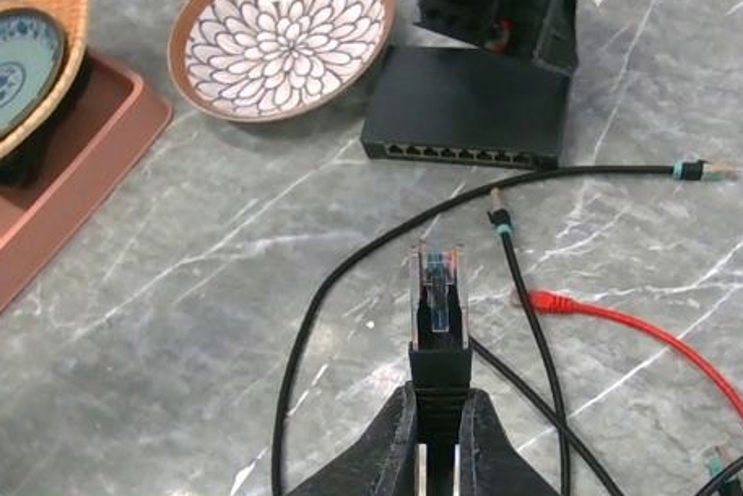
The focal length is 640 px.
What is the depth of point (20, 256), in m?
0.519
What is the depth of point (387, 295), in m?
0.481
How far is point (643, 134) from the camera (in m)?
0.504
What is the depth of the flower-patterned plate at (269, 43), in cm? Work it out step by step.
Physical size ≈ 20.1 cm
Edge pixels: (170, 58), (391, 23)
Size in the image = sqrt((391 - 170)^2 + (58 - 23)^2) = 224 px
Depth = focal length * physical size / size in the image = 640 * 20.1 / 224 = 57.4 cm
